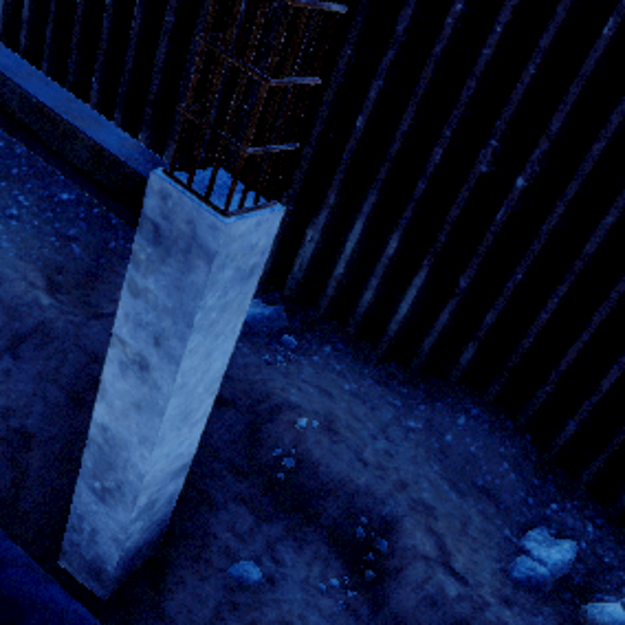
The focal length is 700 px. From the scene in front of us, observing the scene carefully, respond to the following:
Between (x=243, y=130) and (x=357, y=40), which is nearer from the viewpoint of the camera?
(x=357, y=40)

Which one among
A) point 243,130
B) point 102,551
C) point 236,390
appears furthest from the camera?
point 243,130

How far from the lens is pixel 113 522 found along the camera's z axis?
19.0 feet

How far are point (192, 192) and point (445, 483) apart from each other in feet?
15.2

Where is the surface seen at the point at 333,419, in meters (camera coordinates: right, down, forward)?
(0.25, 1.25, 7.83)

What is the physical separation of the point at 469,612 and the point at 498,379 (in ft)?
9.96

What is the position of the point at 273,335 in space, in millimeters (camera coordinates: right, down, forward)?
(-462, 364, 9102)

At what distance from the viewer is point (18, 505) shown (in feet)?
22.9

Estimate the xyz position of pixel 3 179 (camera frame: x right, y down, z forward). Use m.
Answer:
(-4.22, -1.72, 10.42)

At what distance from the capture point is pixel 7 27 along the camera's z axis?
1147 centimetres

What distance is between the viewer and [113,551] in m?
5.93

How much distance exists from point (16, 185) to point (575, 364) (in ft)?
25.7

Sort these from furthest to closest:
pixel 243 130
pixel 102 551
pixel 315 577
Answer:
pixel 243 130 > pixel 315 577 > pixel 102 551

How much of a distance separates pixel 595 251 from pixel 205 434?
458cm

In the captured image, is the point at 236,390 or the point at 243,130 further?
the point at 243,130

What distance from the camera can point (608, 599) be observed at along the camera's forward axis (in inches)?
263

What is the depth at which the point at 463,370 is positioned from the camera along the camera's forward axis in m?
8.62

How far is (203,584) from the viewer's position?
639 cm

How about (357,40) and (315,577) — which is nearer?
(315,577)

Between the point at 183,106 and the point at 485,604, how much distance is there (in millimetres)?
5036

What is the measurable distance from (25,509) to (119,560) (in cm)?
154

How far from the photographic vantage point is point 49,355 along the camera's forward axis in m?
8.05

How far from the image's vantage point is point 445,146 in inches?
317
